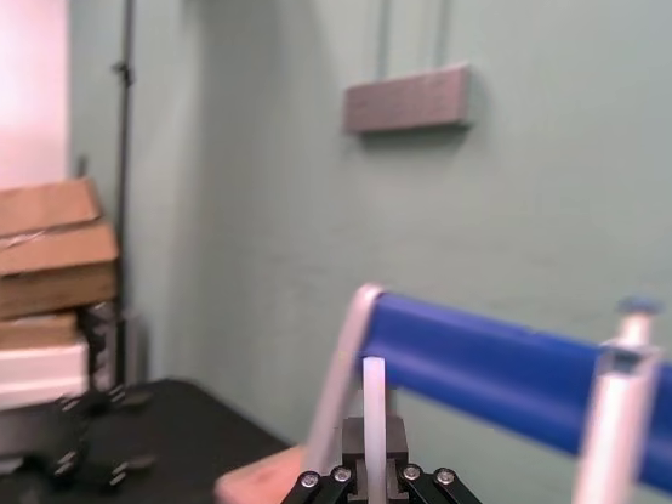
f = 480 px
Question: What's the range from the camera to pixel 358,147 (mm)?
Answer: 945 mm or so.

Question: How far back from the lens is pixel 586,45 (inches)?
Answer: Its depth is about 25.0 in.

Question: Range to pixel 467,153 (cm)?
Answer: 77.0 cm, roughly.

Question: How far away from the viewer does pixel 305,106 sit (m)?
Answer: That's 1.061 m.

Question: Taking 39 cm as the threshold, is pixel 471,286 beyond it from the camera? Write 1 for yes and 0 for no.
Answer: 1

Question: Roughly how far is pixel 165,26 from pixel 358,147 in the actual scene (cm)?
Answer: roughly 100.2 cm

